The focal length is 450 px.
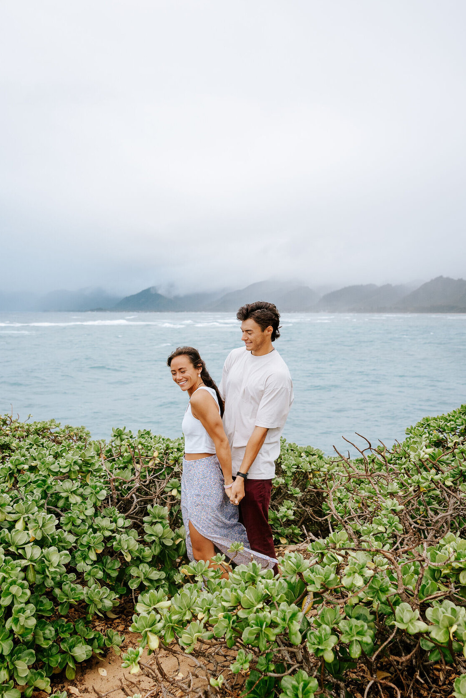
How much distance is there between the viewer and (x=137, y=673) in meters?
2.73

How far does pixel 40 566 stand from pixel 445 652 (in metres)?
2.06

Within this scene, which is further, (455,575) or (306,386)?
(306,386)

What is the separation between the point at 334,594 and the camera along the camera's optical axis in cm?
208

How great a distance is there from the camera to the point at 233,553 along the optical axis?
10.8 feet

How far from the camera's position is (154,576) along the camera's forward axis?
3.05m

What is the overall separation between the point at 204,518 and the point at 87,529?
0.83m

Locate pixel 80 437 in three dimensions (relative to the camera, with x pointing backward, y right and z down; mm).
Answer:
(-6141, -2072, 1217)

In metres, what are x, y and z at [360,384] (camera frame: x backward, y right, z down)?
(-31.54, 8.82, 2.51)

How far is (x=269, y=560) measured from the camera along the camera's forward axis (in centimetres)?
349

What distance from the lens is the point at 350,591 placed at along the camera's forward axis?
6.13ft

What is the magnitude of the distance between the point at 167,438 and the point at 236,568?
295 cm

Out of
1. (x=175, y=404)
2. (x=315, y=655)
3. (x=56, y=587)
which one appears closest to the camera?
(x=315, y=655)

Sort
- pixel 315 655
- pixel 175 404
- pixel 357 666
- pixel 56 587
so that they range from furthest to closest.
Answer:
pixel 175 404 > pixel 56 587 > pixel 357 666 > pixel 315 655

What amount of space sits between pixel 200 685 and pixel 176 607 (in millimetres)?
705

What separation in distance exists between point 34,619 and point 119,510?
4.26ft

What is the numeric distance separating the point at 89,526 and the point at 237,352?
1706 mm

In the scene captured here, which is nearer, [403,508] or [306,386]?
[403,508]

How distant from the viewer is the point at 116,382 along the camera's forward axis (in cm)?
3281

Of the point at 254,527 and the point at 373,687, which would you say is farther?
the point at 254,527

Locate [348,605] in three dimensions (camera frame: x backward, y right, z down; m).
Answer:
(-1.84, 0.47, 1.04)

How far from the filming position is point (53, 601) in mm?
2946

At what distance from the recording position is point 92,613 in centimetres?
284
